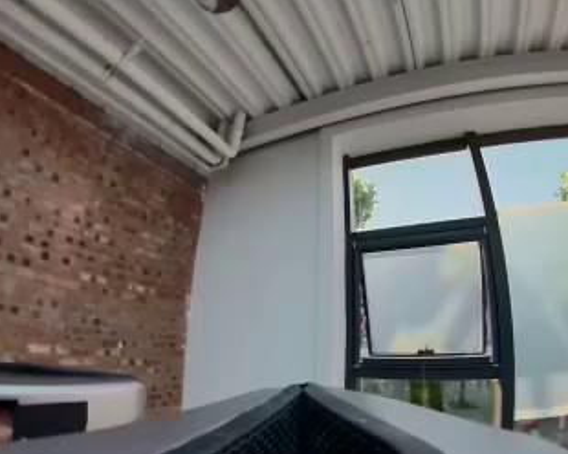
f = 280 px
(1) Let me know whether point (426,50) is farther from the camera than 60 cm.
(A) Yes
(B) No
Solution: A
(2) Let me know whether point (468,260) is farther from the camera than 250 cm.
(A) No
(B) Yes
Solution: A
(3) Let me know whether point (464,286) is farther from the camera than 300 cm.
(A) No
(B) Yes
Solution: A
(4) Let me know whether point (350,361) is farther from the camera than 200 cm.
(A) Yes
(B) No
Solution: B
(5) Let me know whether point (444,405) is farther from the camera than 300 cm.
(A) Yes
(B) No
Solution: B
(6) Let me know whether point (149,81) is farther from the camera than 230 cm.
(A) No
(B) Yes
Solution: A
